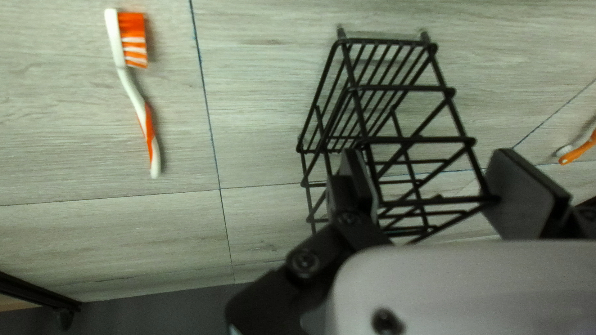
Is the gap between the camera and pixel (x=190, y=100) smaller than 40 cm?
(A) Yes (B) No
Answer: (A) Yes
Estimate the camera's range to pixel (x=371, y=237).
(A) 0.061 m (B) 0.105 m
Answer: (B) 0.105 m
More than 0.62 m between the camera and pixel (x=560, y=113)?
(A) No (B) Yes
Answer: (A) No
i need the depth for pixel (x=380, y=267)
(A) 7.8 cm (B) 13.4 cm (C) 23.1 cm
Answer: (A) 7.8 cm
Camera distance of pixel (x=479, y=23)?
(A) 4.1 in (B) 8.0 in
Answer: (B) 8.0 in
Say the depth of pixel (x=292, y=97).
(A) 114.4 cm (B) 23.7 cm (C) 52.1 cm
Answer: (B) 23.7 cm
